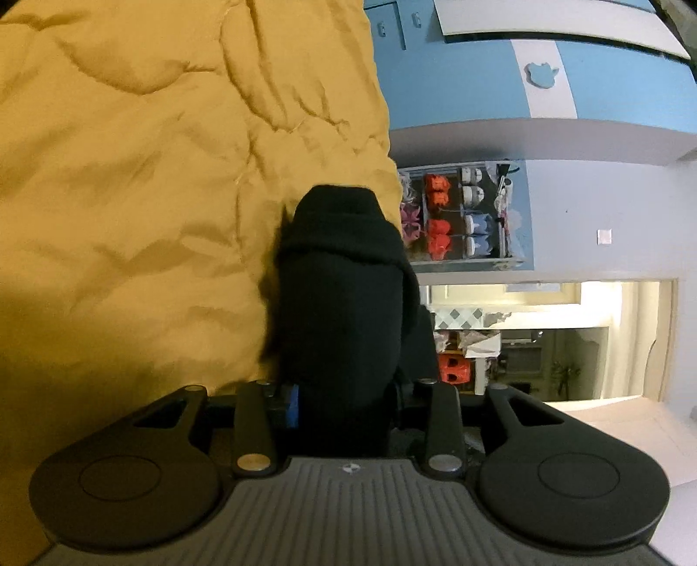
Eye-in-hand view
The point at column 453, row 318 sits 3948 mm from the camera.
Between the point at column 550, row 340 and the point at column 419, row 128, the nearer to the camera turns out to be the point at column 419, row 128.
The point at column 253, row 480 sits 56 mm from the camera.
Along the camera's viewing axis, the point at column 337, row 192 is 152 mm out.
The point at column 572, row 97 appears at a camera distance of 936 mm.
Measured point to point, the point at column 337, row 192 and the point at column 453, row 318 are 4026 mm apart.
